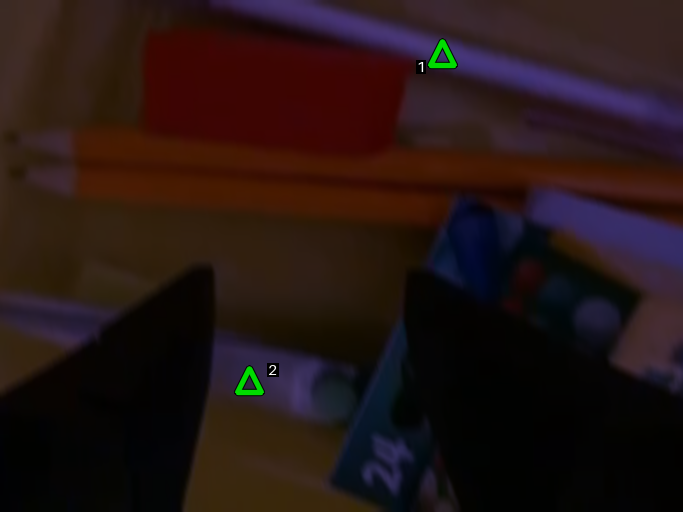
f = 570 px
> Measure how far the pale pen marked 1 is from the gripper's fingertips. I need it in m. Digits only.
0.052
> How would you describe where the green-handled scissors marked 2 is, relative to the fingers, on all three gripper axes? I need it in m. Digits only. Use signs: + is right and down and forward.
[-0.014, 0.020, 0.002]
